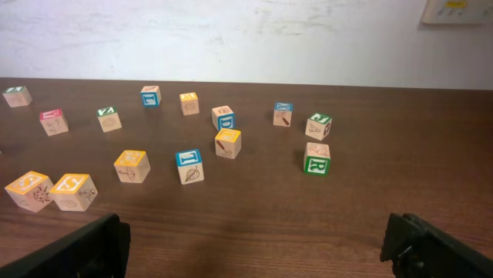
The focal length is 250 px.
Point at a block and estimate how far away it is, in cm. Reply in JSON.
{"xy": [28, 190], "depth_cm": 27.3}
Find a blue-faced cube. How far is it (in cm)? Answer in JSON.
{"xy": [223, 115], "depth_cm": 41.3}
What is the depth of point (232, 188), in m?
0.317
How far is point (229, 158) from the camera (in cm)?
36.7
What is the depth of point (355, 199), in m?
0.303
